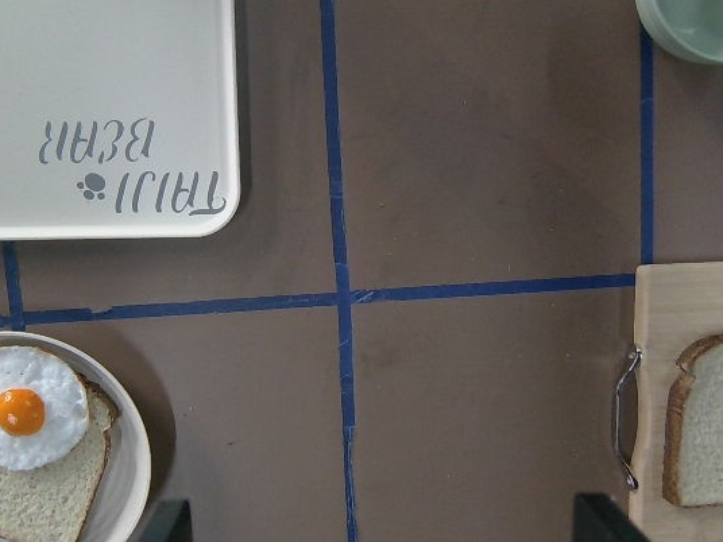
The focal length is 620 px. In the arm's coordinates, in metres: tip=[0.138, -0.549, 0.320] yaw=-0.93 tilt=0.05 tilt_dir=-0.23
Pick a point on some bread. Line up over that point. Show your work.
Bread: at (714, 398)
Going straight down, the gripper lands at: (333, 334)
Offset right in the image ≈ 0.287 m
Offset up in the image ≈ -0.052 m
Image right, in the arm's axes = (cos(yaw), sin(yaw)) = (cos(-0.93), sin(-0.93)) = (0.598, -0.802)
Image up, in the arm's axes = (-sin(yaw), cos(yaw)) = (0.802, 0.598)
Move = offset right × image right + offset up × image up = 0.287 × (0.598, -0.802) + (-0.052) × (0.802, 0.598) = (0.130, -0.261) m
New position = tip + move = (0.138, -0.549) + (0.130, -0.261) = (0.268, -0.810) m
Distance to move = √(0.130² + (-0.261)²) = 0.292 m
Lined up before the move (within 0.02 m)? 0.292 ≥ 0.02, so no
